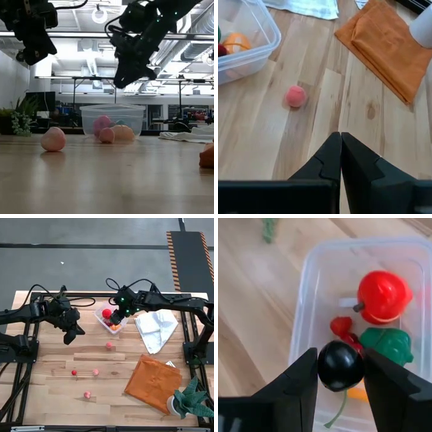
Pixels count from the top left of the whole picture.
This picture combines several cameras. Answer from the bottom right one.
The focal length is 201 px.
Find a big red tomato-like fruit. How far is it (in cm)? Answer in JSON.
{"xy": [384, 296], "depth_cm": 20.3}
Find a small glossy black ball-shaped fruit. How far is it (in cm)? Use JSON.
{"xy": [339, 364], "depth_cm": 9.4}
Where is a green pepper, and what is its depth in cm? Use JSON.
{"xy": [387, 344], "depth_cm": 19.8}
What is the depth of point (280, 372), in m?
0.274
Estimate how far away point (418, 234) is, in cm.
26.6
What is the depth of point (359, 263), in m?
0.280
